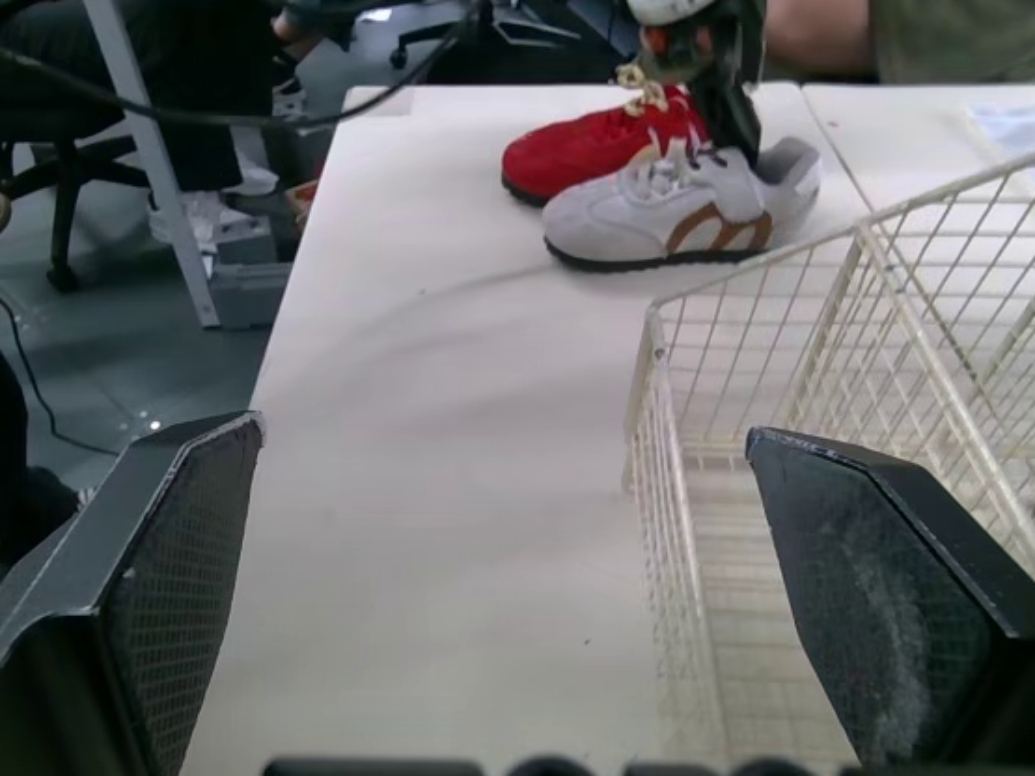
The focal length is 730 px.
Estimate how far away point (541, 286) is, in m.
0.416
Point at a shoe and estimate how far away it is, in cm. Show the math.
Pixel: (689, 207)
Edge pixels: (543, 220), (817, 193)
Span in the image = √((817 − 543)² + (220 − 193)²) = 275 px
Actual span ≈ 16.3 cm
Depth = focal length × actual span / span in the image = 730 × 16.3 / 275 = 43.3 cm
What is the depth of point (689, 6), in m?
0.357
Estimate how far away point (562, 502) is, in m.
0.310
